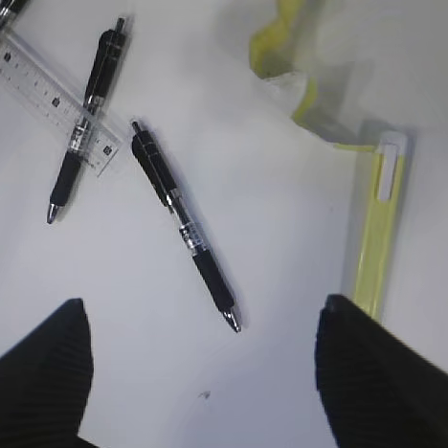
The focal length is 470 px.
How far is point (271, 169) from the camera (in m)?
0.28
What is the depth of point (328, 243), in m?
0.27
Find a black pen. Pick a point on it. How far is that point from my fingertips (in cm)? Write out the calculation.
Where the fingertips would meet: pixel (200, 309), depth ≈ 12.1 cm
Black pen: pixel (146, 150), depth ≈ 29.8 cm
Forward = object depth - fingertip depth = 29.8 - 12.1 = 17.7 cm
Right of the fingertips ≈ -3.6 cm
Down from the fingertips ≈ -6.4 cm
Straight-line distance = √(forward² + right² + down²) = √(17.7² + (-3.6)² + (-6.4)²) = 19.2 cm
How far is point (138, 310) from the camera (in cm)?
32.0
